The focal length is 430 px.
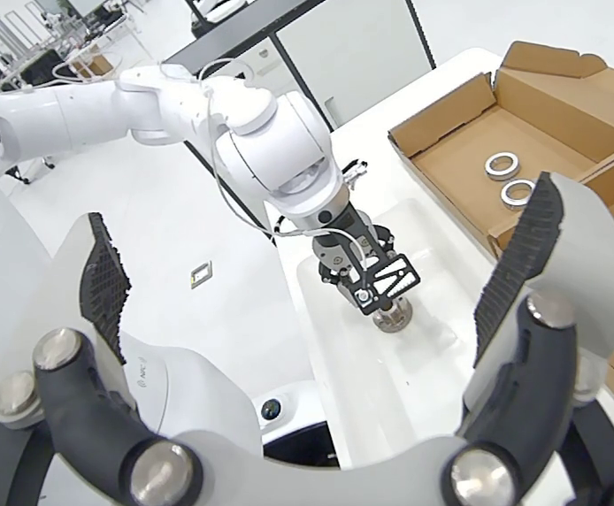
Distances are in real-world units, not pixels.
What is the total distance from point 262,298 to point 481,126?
126.6 cm

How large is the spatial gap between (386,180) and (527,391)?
0.73m

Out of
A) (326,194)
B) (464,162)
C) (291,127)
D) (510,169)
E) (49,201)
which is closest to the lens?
(291,127)

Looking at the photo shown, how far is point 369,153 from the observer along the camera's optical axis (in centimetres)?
85.3

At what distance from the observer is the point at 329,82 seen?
113.5cm

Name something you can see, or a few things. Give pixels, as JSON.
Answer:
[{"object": "flange", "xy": [394, 318]}]

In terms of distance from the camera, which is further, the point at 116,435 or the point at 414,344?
the point at 414,344

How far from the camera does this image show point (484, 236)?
0.53m

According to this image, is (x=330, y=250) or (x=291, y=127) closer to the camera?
(x=291, y=127)

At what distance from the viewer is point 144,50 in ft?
13.37

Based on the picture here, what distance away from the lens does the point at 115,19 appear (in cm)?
447.0

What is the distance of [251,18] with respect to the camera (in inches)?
43.42

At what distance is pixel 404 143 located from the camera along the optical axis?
0.75 m

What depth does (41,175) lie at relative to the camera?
478.8 centimetres

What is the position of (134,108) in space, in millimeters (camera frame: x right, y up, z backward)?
(-219, 178, -517)

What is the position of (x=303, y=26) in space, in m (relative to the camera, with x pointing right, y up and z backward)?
(-0.021, 0.569, -1.010)

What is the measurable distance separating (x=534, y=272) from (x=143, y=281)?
249.1 cm

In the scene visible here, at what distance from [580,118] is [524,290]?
62.0 cm
